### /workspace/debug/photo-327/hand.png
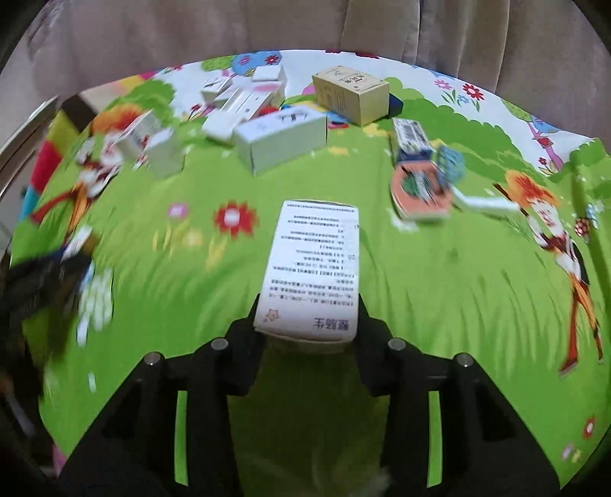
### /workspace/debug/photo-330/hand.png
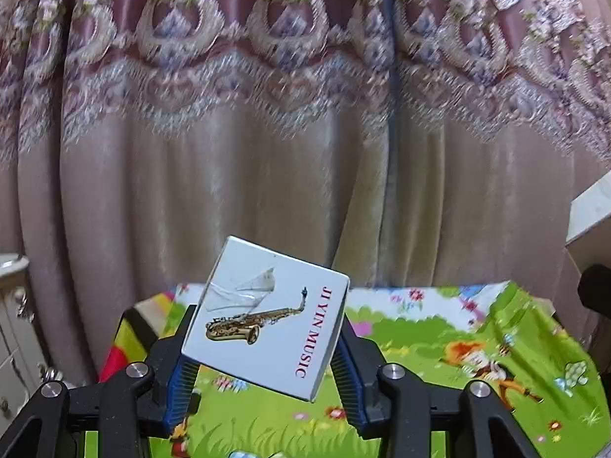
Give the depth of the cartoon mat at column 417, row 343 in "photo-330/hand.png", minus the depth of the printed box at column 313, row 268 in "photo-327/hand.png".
18.8 inches
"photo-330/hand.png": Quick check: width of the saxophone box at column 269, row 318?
about 1.6 inches
